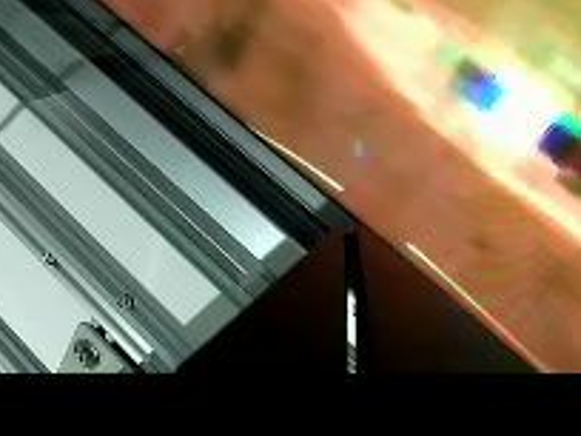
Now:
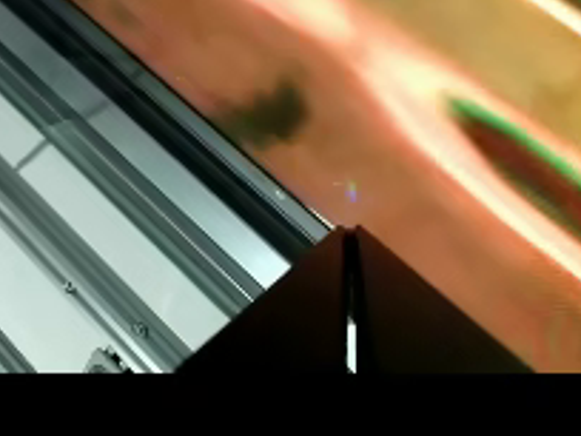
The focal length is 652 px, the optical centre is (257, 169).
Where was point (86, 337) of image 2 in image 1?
[70, 310]
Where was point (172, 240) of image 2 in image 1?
[155, 206]
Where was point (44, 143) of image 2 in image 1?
[19, 108]
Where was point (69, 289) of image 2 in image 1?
[50, 260]
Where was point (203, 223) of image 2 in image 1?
[187, 187]
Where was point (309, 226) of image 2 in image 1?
[297, 187]
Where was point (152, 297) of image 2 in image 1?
[136, 267]
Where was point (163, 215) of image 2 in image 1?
[145, 179]
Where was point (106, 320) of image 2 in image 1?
[90, 292]
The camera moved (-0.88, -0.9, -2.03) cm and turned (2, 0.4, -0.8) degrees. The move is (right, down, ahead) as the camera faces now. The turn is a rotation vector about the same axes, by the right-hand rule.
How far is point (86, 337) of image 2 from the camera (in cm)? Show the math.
Match in image 1: (70, 310)
Lens distortion: small
Corrected for the turn = (70, 310) rotated by (-2, -0.4, 0.8) degrees = (61, 332)
Disparity in x = 61 - 86 = -25 px
Pixels from centre = 61 - 257 = -196 px
Depth = (focal length × move right - pixels from centre × move ahead) / disparity = (652 × (-0.88) - (-196) × (-2.03)) / (-25) = (-573.76 - 397.88) / (-25) = -971.64 / (-25) = 38.9 cm
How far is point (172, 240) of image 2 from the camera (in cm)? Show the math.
Match in image 1: (155, 206)
Lens distortion: small
Corrected for the turn = (155, 206) rotated by (-2, -0.4, 0.8) degrees = (149, 227)
Disparity in x = 149 - 172 = -23 px
Pixels from centre = 149 - 257 = -108 px
Depth = (focal length × move right - pixels from centre × move ahead) / disparity = (652 × (-0.88) - (-108) × (-2.03)) / (-23) = (-573.76 - 219.24) / (-23) = -793 / (-23) = 34.5 cm
